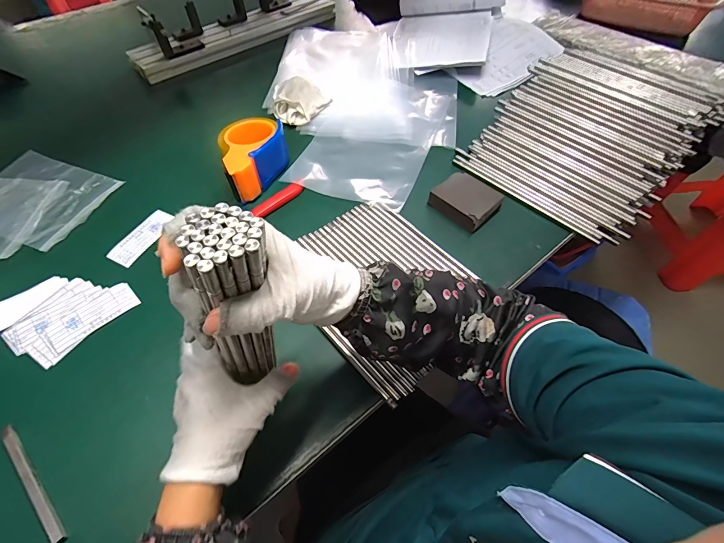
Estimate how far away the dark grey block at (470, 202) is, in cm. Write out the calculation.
Edge pixels: (440, 183), (490, 218)
Actual size ≈ 9.0 cm
Size in pixels = √((490 − 440)² + (218 − 183)²) = 61 px
Focal length ≈ 360 px
Distance from the camera = focal length × actual size / size in pixels = 360 × 9.0 / 61 = 53.1 cm
